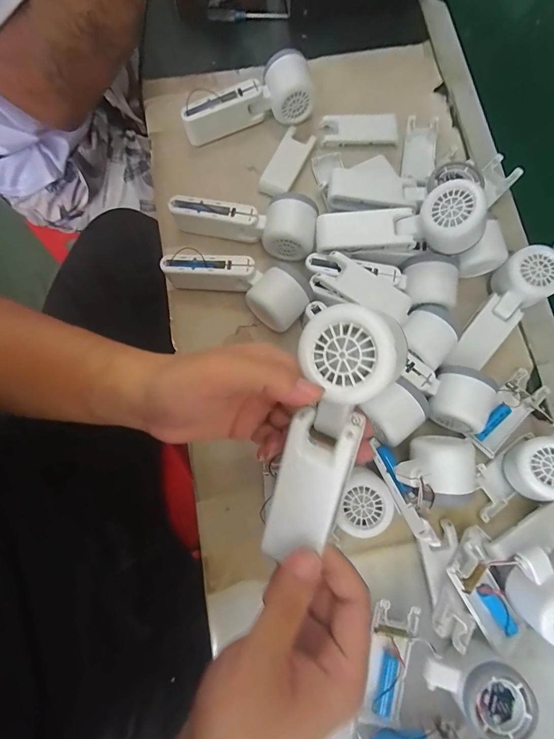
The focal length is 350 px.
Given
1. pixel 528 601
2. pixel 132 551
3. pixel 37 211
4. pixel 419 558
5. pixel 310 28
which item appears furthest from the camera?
pixel 37 211

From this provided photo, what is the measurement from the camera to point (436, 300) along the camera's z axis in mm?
372

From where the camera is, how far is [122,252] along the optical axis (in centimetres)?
57.6

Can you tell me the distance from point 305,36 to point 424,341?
1.564 ft

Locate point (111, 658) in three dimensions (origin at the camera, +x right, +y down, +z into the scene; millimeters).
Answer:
(-160, 279, 340)

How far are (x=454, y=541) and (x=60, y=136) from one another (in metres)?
0.769

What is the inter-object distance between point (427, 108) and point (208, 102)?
28.5 centimetres

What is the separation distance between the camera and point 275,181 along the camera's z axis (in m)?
0.438

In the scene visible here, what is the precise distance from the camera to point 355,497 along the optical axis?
326 millimetres

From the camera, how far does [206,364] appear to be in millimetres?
197

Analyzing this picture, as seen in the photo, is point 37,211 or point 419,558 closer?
point 419,558

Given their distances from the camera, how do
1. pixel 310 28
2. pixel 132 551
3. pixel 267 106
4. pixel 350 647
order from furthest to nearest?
pixel 310 28 → pixel 267 106 → pixel 132 551 → pixel 350 647

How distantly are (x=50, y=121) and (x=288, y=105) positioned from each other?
28.0 cm

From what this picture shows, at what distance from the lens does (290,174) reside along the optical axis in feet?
1.449

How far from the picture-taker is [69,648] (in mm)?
342

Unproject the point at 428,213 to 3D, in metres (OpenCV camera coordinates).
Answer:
(0.149, -0.154, 0.347)

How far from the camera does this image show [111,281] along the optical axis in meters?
0.624

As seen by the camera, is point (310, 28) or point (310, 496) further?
point (310, 28)

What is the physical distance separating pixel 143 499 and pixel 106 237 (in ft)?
1.269

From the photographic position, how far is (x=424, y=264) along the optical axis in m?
0.375

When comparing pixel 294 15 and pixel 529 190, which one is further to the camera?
pixel 529 190

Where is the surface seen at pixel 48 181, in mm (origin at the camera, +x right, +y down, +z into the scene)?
(-375, -309, 579)

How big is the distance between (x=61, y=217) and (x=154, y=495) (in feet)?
1.787
